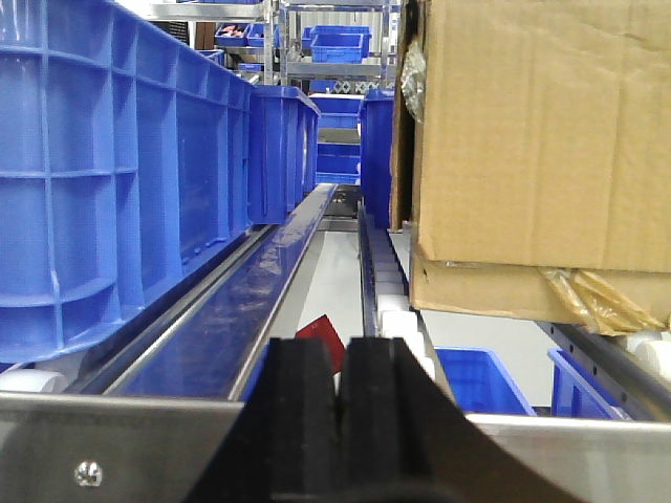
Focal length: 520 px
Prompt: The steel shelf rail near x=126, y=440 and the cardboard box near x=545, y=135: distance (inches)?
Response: around 10 in

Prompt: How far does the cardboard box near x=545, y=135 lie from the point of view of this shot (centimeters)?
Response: around 30 cm

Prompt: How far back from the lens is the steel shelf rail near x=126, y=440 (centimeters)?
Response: around 19 cm

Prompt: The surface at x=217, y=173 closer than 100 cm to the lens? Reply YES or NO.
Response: YES

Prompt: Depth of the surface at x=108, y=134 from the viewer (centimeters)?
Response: around 25 cm

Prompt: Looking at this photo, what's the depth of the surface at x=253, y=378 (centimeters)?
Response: around 25 cm

